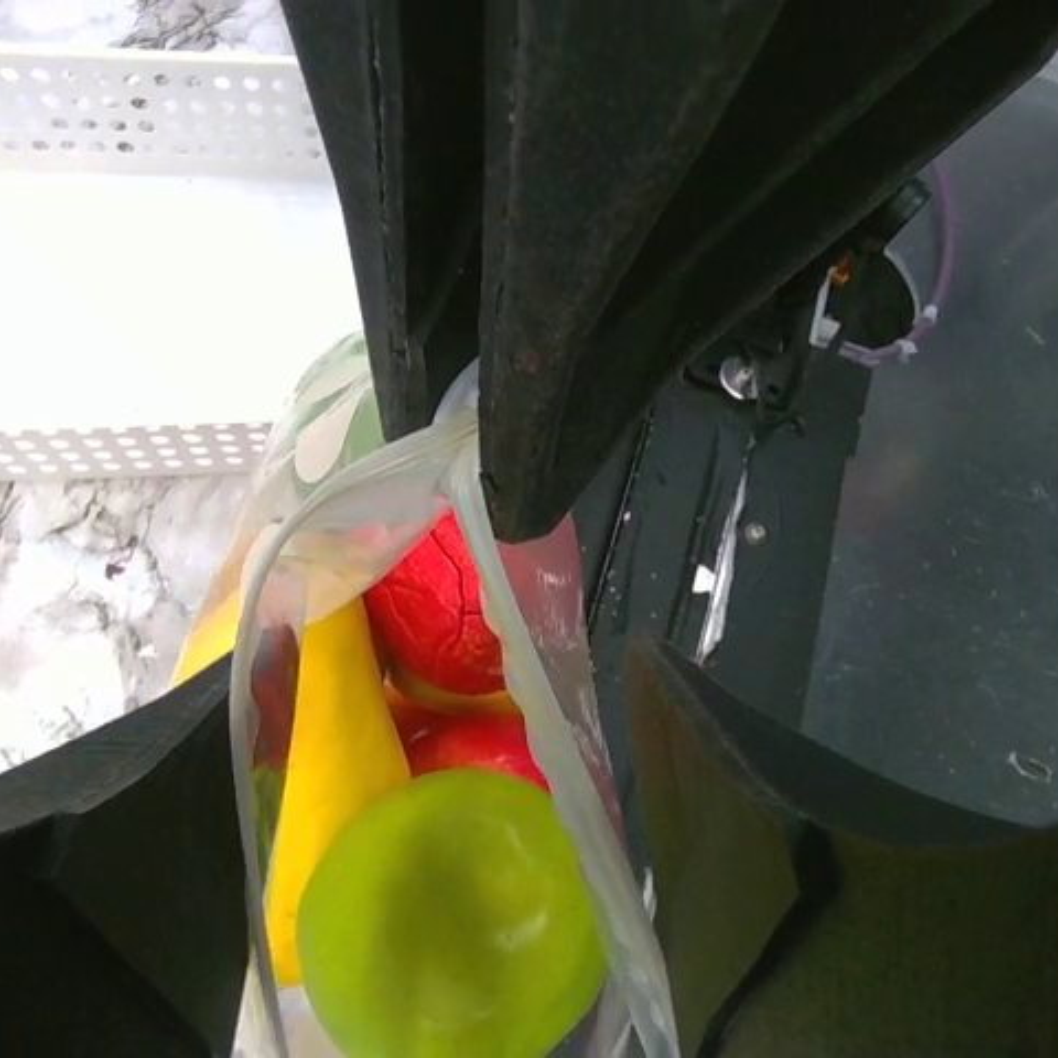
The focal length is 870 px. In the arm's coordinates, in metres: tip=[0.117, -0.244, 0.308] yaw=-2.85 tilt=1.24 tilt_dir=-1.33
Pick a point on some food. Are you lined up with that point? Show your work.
Food: pixel (450, 909)
Spot straight below the gripper: (459, 649)
Offset right in the picture ~ 0.004 m
Offset up in the picture ~ -0.044 m
Picture right, in the arm's axes = (cos(yaw), sin(yaw)) = (cos(-2.85), sin(-2.85)) = (-0.958, -0.287)
Picture up, in the arm's axes = (-sin(yaw), cos(yaw)) = (0.287, -0.958)
Move = offset right * picture right + offset up * picture up = 0.004 * (-0.958, -0.287) + (-0.044) * (0.287, -0.958) = (-0.016, 0.041) m
New position = tip + move = (0.117, -0.244) + (-0.016, 0.041) = (0.101, -0.203) m
Length of the move = sqrt((-0.016)**2 + 0.041**2) = 0.044 m
Lined up (within 0.02 m)? 0.044 >= 0.02, so no
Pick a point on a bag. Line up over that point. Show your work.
Bag: pixel (342, 505)
Spot straight below the gripper: (459, 649)
Offset right in the picture ~ -0.019 m
Offset up in the picture ~ 0.007 m
Picture right, in the arm's axes = (cos(yaw), sin(yaw)) = (cos(-2.85), sin(-2.85)) = (-0.958, -0.287)
Picture up, in the arm's axes = (-sin(yaw), cos(yaw)) = (0.287, -0.958)
Move = offset right * picture right + offset up * picture up = -0.019 * (-0.958, -0.287) + 0.007 * (0.287, -0.958) = (0.020, -0.001) m
New position = tip + move = (0.117, -0.244) + (0.020, -0.001) = (0.137, -0.245) m
Length of the move = sqrt(0.020**2 + (-0.001)**2) = 0.02002 m
Lined up already (within 0.02 m)? 0.02002 >= 0.02, so no
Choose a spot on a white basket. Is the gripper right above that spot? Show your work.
White basket: pixel (102, 292)
Spot straight below the gripper: (459, 649)
Offset right in the picture ~ -0.177 m
Offset up in the picture ~ 0.264 m
Picture right, in the arm's axes = (cos(yaw), sin(yaw)) = (cos(-2.85), sin(-2.85)) = (-0.958, -0.287)
Picture up, in the arm's axes = (-sin(yaw), cos(yaw)) = (0.287, -0.958)
Move = offset right * picture right + offset up * picture up = -0.177 * (-0.958, -0.287) + 0.264 * (0.287, -0.958) = (0.245, -0.202) m
New position = tip + move = (0.117, -0.244) + (0.245, -0.202) = (0.362, -0.446) m
Length of the move = sqrt(0.245**2 + (-0.202)**2) = 0.318 m
Lined up (within 0.02 m)? 0.318 >= 0.02, so no
